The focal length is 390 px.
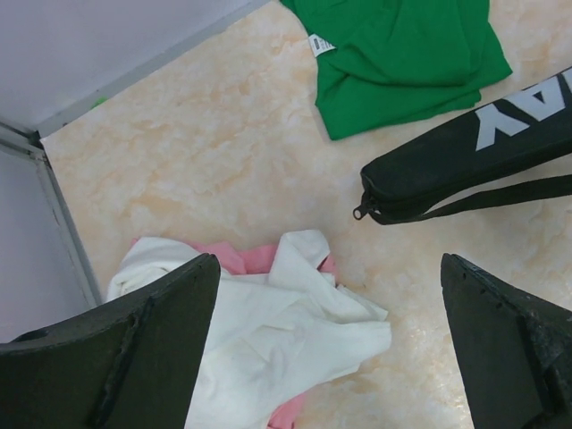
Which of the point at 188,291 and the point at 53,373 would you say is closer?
the point at 53,373

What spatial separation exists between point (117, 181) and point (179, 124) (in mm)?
102

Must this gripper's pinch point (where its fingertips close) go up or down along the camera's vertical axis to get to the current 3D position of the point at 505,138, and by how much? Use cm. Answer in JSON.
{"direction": "up", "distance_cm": 7.9}

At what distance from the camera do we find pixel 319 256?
39.0 cm

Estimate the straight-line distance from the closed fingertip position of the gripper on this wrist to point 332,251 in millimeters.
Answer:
269

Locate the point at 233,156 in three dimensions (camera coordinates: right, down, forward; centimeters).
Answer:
(-6.0, -6.8, 46.4)

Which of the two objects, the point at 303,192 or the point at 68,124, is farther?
the point at 68,124

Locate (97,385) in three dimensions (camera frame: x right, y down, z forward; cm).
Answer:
(-3.5, 3.2, 7.7)

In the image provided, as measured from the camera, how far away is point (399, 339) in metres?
0.38

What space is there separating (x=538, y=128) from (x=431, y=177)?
0.09m

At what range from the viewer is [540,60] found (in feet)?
1.32

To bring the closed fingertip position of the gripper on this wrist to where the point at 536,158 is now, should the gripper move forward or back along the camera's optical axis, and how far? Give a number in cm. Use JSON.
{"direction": "forward", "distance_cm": 12.4}

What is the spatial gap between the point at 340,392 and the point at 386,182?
0.714 ft

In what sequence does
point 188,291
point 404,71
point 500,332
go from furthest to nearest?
point 404,71, point 188,291, point 500,332

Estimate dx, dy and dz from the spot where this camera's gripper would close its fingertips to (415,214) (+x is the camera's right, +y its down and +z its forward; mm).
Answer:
(95, -20, 174)

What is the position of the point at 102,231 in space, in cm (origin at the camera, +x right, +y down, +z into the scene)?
(-21.7, 2.0, 48.4)

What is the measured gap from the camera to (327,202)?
0.43m

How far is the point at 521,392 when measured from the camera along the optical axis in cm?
8.2

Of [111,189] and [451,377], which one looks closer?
[451,377]

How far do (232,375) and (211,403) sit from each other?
2.8 centimetres

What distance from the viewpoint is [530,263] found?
364 millimetres

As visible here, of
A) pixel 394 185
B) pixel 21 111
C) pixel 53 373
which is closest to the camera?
pixel 53 373

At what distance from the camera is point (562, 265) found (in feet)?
1.17

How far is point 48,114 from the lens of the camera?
549 mm

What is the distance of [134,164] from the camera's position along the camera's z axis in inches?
19.39

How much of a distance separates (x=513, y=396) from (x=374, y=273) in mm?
317

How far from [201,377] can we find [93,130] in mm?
348
